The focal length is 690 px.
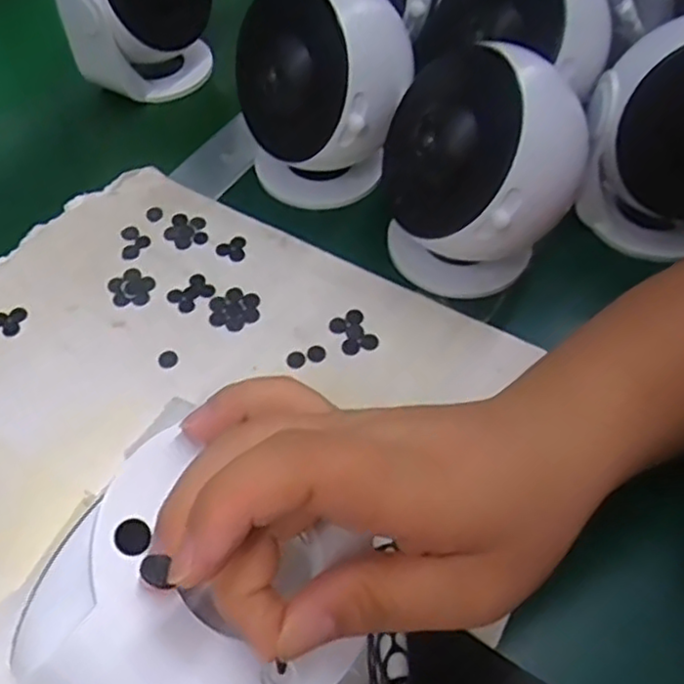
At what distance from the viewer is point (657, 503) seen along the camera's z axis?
35.7 centimetres

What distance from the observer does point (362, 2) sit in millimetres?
377

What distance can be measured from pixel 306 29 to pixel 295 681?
32.3 centimetres

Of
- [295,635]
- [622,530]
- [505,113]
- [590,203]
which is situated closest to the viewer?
[295,635]

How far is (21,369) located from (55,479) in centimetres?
7.0

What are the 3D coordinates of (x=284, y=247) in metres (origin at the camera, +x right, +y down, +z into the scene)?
(-0.035, -0.058, 0.424)

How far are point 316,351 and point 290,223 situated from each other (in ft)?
0.354

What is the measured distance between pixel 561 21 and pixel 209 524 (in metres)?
0.353

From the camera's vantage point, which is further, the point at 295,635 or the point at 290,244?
the point at 290,244

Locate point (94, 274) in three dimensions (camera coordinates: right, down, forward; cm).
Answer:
(-14.6, -4.0, 40.6)

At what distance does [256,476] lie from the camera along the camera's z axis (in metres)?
0.152

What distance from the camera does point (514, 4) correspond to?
1.322 feet

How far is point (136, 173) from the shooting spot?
448 mm

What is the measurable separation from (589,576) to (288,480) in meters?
0.310

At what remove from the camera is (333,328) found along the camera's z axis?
0.385 metres

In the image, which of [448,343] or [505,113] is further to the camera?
[448,343]

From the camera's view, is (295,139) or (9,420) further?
(295,139)

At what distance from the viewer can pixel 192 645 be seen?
179 mm

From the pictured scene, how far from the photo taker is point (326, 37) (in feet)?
1.205

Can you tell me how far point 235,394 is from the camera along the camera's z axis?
0.209m

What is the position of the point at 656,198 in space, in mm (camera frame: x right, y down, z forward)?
(268, -122, 590)

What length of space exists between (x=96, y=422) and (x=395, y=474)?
23.1 cm

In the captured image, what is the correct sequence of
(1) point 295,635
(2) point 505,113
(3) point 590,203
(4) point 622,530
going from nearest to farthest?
(1) point 295,635
(2) point 505,113
(4) point 622,530
(3) point 590,203
